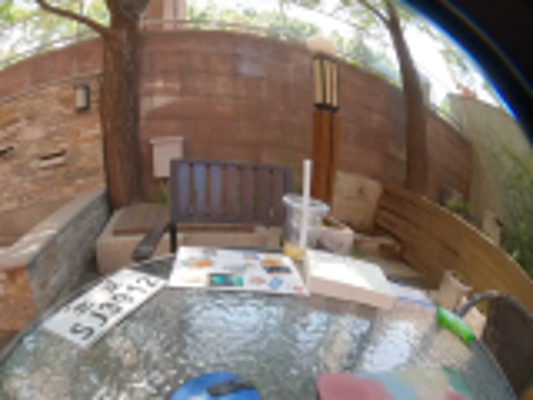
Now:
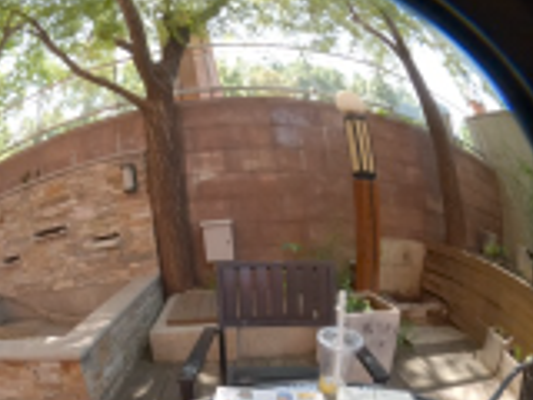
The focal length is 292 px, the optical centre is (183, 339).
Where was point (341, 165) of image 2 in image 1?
[303, 99]
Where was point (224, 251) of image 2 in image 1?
[173, 167]
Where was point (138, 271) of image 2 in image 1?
[83, 187]
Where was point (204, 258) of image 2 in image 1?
[152, 174]
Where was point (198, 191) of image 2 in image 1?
[151, 111]
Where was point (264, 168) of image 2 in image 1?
[222, 93]
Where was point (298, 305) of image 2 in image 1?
[252, 204]
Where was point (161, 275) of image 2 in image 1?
[107, 190]
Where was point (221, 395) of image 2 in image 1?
[184, 252]
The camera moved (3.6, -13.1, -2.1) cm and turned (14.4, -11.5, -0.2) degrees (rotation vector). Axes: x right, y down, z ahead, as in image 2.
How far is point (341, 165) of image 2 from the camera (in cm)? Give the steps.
Match in image 1: (303, 99)
Lens distortion: too large to triangulate
Depth ≈ 249.8 cm
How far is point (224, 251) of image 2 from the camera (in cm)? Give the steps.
Match in image 1: (173, 167)
Lens distortion: too large to triangulate
Depth ≈ 299.3 cm
